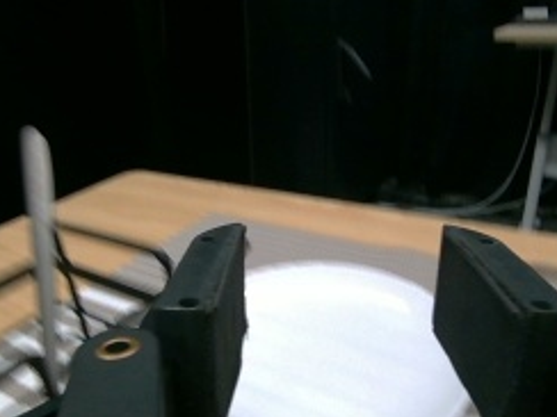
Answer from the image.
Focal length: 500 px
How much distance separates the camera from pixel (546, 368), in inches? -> The depth is 2.7 in.
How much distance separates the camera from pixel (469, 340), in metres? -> About 0.082 m from the camera.
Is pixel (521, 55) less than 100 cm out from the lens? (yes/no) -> no
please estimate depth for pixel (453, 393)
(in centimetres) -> 26.9 cm from the camera.
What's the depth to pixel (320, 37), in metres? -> 1.495 m from the camera.
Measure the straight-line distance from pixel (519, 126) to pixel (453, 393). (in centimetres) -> Approximately 181.8 cm.
